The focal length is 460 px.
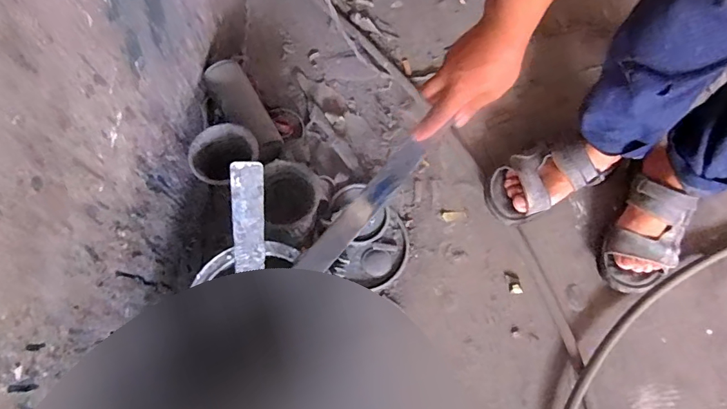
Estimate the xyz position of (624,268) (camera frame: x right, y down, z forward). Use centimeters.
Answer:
(40.4, 9.9, 70.5)

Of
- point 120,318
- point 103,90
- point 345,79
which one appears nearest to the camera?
point 103,90

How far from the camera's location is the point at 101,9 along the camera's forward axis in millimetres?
451

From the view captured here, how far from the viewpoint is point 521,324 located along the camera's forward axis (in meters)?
0.709

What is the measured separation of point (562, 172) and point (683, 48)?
0.745ft

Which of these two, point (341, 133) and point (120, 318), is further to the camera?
point (341, 133)

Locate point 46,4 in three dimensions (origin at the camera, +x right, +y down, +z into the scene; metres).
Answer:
(-0.261, -0.165, 0.377)

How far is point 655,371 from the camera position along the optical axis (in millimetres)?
693

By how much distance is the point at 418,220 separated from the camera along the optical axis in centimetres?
75.3

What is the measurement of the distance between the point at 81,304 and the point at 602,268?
2.306ft

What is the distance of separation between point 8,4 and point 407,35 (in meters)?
0.661

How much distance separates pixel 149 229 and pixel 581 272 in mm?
650

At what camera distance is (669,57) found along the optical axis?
1.803 ft

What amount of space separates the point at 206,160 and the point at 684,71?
628 mm

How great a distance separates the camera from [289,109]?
80.4 centimetres

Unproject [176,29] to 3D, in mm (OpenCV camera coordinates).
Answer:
(-259, -243, 635)

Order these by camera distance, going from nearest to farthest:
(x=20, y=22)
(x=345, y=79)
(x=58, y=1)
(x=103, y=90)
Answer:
1. (x=20, y=22)
2. (x=58, y=1)
3. (x=103, y=90)
4. (x=345, y=79)

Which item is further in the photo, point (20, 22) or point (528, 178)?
point (528, 178)

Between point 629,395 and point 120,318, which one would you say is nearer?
point 120,318

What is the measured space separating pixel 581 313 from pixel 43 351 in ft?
2.307

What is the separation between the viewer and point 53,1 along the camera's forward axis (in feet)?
1.263

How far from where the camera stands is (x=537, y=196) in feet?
2.334

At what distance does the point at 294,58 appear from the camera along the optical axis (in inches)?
33.10
